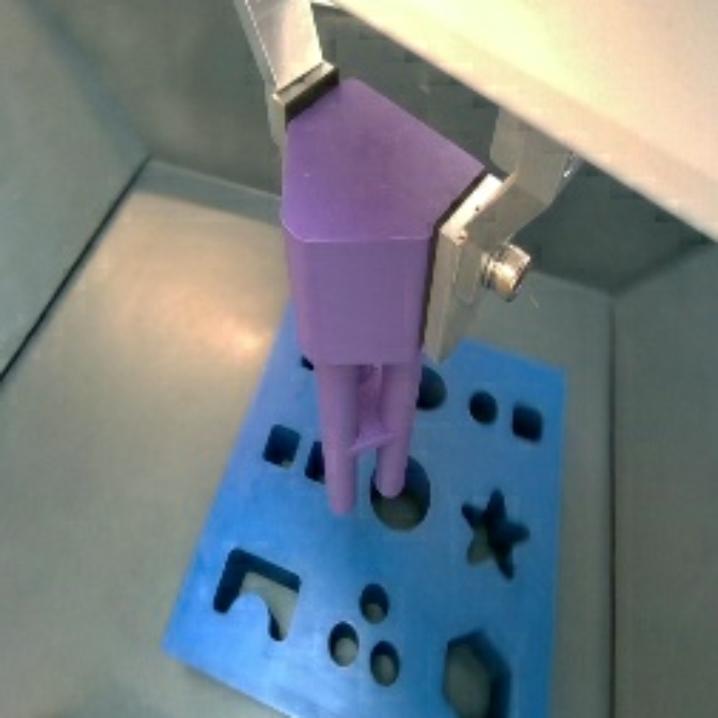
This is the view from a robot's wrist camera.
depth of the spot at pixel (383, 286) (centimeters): 12
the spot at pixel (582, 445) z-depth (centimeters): 38
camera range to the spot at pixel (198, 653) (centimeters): 26
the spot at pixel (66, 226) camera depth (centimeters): 45
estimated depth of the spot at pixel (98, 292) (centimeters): 44
